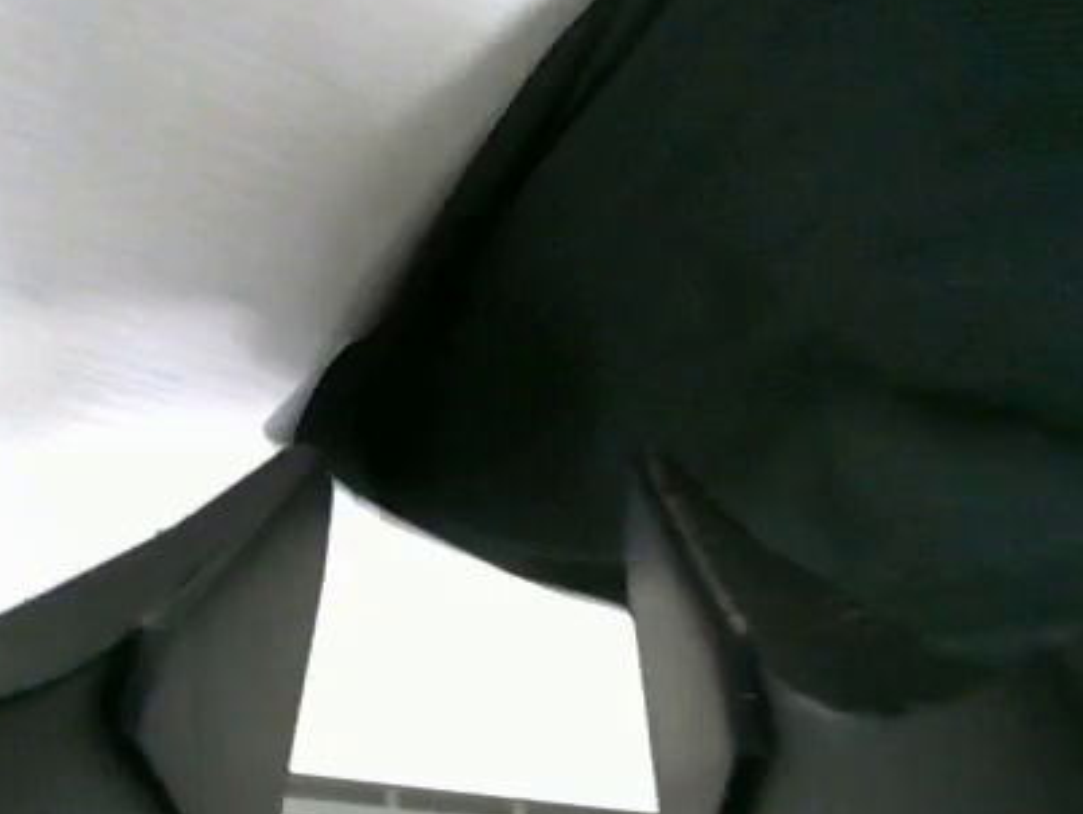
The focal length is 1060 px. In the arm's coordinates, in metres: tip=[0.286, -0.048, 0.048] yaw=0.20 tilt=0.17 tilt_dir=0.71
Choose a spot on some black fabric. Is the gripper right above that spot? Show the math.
Black fabric: at (976, 109)
Going straight down, the gripper lands at: (446, 304)
Offset right in the picture ≈ 0.078 m
Offset up in the picture ≈ 0.033 m
Picture right, in the arm's axes = (cos(yaw), sin(yaw)) = (cos(0.20), sin(0.20)) = (0.980, 0.199)
Picture up, in the arm's axes = (-sin(yaw), cos(yaw)) = (-0.199, 0.980)
Move = offset right · picture right + offset up · picture up = 0.078 · (0.980, 0.199) + 0.033 · (-0.199, 0.980) = (0.070, 0.048) m
New position = tip + move = (0.286, -0.048) + (0.070, 0.048) = (0.356, 0.000) m
Distance to move = √(0.070² + 0.048²) = 0.085 m
Lined up (within 0.02 m)? 0.085 ≥ 0.02, so no
